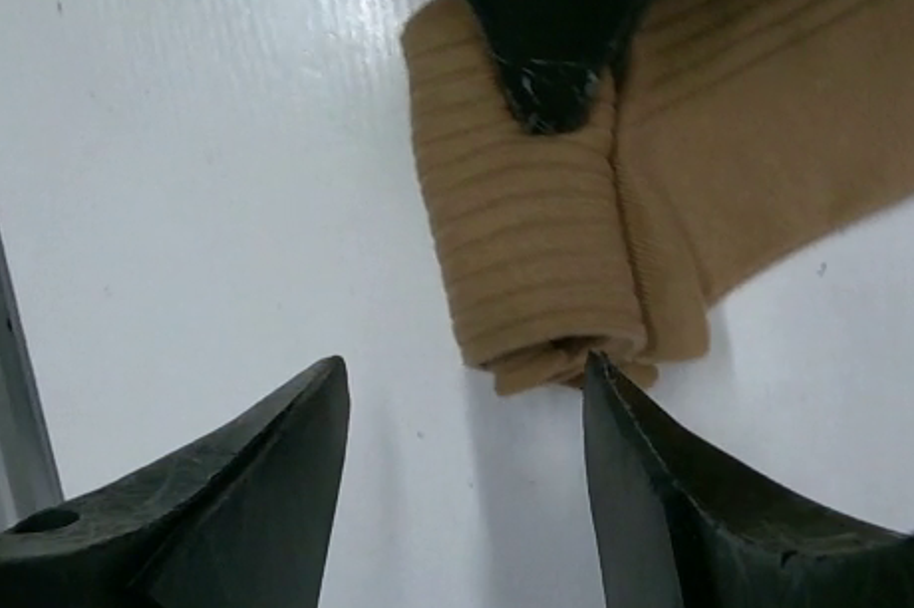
The tan sock at <885, 26> lies roughly 12.4cm from the fingertips.
